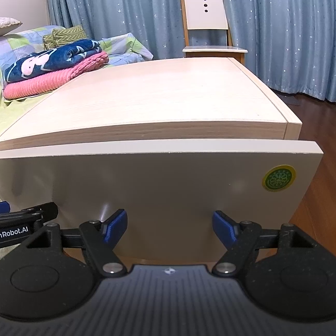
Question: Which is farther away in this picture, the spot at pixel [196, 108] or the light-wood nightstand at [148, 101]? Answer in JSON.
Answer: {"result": "light-wood nightstand at [148, 101]"}

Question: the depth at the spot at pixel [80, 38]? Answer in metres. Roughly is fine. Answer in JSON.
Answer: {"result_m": 1.11}

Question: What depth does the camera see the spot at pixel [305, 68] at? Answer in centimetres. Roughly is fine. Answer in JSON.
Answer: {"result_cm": 118}

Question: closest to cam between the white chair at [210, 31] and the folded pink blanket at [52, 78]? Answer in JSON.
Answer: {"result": "folded pink blanket"}

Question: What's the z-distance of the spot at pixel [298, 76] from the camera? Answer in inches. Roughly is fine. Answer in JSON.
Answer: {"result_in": 48}

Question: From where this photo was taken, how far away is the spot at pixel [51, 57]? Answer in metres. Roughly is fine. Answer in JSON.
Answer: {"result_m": 0.65}

